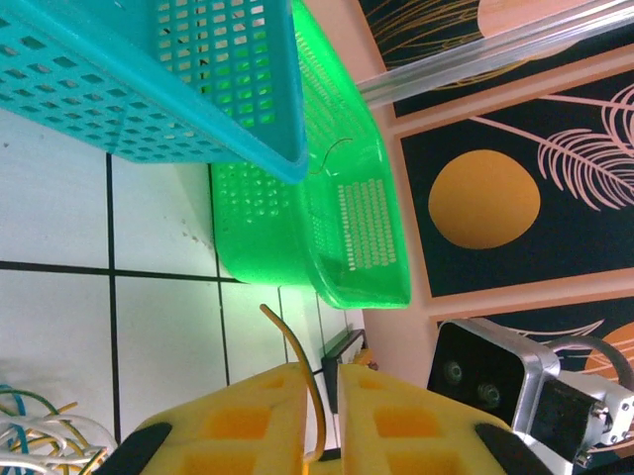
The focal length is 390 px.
Point (73, 416) is at a depth of 0.180m.
The range from the camera to point (369, 44) is 0.658m.
Point (369, 44) lies at a distance from point (164, 424) of about 0.705m.
Comparing point (23, 371) with point (473, 412), the nearer to the camera is point (473, 412).
Relative to the camera, point (347, 74) sits at a depth of 0.439m.
The picture puts point (164, 424) at a depth of 0.064m.
From where the picture was taken, point (239, 231) is about 0.291m away.
